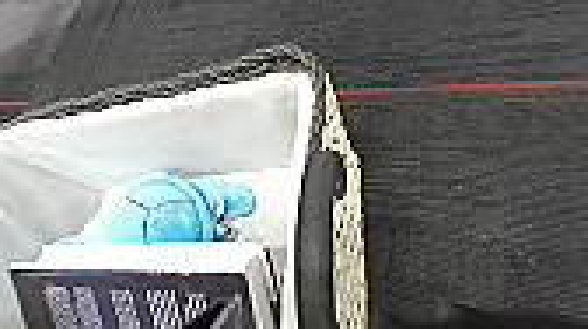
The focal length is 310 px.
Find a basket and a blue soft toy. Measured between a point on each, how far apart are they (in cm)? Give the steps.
Basket: at (243, 117), depth ≈ 25.9 cm
Blue soft toy: at (169, 208), depth ≈ 31.8 cm
Gap in the image plane ≈ 12.0 cm
Depth gap = 31.8 - 25.9 = 5.9 cm
Distance = √(gap in the image plane² + depth gap²) = √(12.0² + 5.9²) = 13.4 cm
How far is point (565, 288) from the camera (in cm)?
24.2
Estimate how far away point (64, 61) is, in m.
0.697
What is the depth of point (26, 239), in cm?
35.2
